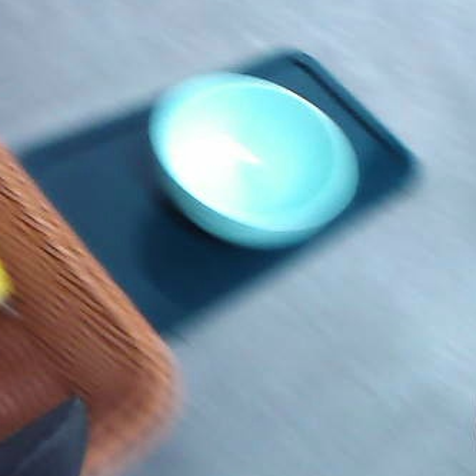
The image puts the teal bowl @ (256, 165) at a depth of 18.1 inches.
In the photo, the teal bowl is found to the left of the gripper.
